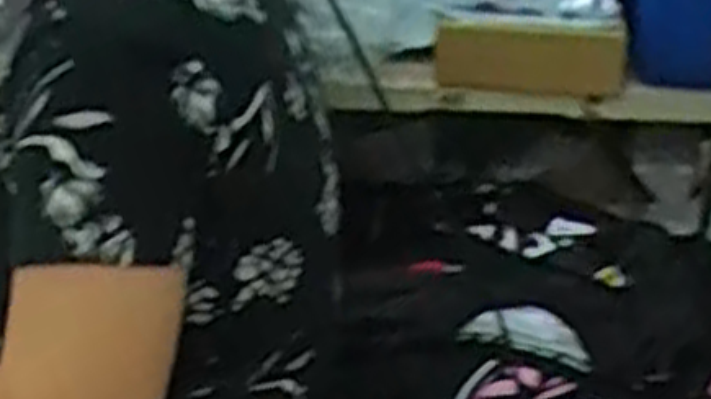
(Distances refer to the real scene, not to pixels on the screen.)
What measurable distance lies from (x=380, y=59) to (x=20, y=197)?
0.610m

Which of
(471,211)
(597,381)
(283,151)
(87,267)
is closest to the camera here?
(87,267)

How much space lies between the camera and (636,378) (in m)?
1.236

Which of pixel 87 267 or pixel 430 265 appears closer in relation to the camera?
pixel 87 267

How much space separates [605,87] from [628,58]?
5.1 cm

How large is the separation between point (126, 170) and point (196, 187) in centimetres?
4.4

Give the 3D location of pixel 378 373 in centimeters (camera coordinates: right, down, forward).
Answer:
(2.4, 18.3, 126.6)

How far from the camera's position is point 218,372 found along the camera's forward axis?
2.828ft

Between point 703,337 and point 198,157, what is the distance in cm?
69.3

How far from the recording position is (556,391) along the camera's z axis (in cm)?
124.0

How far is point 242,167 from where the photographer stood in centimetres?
77.6

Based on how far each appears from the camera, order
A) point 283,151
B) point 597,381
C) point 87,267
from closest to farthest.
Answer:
point 87,267
point 283,151
point 597,381

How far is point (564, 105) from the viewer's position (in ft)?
4.248

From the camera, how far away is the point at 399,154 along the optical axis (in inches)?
60.33

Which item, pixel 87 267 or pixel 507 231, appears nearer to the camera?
pixel 87 267

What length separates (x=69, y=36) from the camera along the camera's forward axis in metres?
0.729

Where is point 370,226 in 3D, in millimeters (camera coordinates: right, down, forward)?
(18, 33, 1486)

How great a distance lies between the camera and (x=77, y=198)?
0.723m

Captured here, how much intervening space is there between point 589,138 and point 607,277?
0.453m

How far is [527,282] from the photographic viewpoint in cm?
131.0

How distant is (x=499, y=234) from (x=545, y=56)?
0.717 feet

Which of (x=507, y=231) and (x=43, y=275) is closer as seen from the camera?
(x=43, y=275)

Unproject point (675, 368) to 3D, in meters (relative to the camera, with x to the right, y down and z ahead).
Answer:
(0.330, 0.174, 1.237)
